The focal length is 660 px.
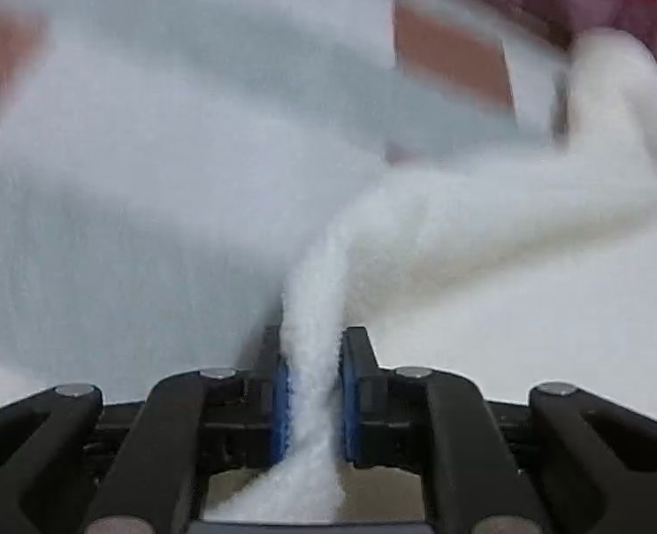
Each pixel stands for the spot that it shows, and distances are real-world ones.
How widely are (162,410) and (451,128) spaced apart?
222mm

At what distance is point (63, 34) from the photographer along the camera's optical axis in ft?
0.724

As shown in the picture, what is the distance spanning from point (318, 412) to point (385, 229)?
0.065 meters

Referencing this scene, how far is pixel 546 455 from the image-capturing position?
0.090 meters

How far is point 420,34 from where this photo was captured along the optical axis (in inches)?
12.72

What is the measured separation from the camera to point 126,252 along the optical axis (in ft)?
0.598

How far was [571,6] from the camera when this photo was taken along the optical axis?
0.378m

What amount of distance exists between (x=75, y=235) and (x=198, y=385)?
0.315 ft

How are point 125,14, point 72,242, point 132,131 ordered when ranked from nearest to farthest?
1. point 72,242
2. point 132,131
3. point 125,14

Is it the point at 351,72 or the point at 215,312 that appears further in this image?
the point at 351,72

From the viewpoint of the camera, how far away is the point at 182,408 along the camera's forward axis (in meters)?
0.092

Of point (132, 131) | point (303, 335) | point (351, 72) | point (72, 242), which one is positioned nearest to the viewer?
point (303, 335)

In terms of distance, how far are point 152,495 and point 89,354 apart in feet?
0.324

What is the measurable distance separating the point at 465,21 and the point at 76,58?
227 millimetres

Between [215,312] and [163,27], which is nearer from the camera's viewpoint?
[215,312]

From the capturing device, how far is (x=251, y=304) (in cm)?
19.1

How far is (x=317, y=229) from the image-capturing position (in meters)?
0.217

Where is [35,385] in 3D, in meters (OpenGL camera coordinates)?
(-0.071, -0.030, -0.149)

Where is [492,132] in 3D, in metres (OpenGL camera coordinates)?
(0.076, 0.061, -0.295)

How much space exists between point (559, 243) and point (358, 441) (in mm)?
139

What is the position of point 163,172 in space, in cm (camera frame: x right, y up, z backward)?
(-5.2, 2.9, -20.4)

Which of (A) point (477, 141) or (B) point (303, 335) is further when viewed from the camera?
(A) point (477, 141)

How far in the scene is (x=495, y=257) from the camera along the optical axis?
20.1cm
